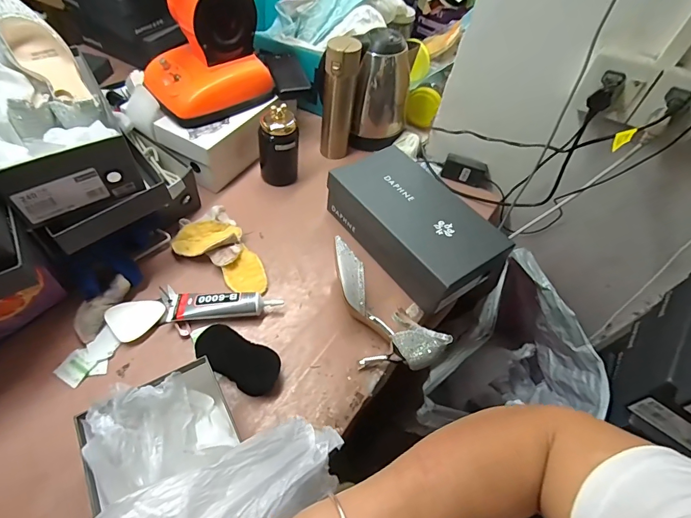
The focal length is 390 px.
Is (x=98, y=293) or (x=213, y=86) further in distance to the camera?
(x=213, y=86)

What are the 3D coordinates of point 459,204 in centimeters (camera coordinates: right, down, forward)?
(19.2, -9.2, 68.2)

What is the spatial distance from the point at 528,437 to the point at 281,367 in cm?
36.3

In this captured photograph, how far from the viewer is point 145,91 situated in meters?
0.726

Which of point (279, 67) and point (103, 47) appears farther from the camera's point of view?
point (103, 47)

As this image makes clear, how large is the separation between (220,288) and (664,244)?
0.814 meters

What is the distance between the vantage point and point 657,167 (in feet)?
2.218

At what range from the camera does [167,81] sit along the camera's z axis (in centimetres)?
70.9

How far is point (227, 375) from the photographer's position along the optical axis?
0.551 meters

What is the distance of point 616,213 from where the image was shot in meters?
0.785

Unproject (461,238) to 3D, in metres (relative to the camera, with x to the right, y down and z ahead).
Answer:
(0.186, -0.033, 0.648)

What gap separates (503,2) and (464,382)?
706 mm

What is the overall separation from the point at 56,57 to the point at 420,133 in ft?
2.387

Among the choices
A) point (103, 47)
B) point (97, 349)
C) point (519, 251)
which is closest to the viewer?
point (97, 349)

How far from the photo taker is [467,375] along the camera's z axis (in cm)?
85.9

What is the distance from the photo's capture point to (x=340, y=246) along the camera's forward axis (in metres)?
0.630

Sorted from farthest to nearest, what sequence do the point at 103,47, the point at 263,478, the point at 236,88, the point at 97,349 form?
1. the point at 103,47
2. the point at 236,88
3. the point at 97,349
4. the point at 263,478

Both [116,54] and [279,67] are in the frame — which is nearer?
[279,67]

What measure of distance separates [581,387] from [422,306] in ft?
1.133

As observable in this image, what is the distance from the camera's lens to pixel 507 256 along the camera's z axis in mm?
836

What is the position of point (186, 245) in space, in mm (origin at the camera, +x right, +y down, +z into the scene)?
(-281, -23, 670)

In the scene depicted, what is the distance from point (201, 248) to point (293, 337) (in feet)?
0.740

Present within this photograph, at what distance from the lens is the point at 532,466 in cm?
29.0
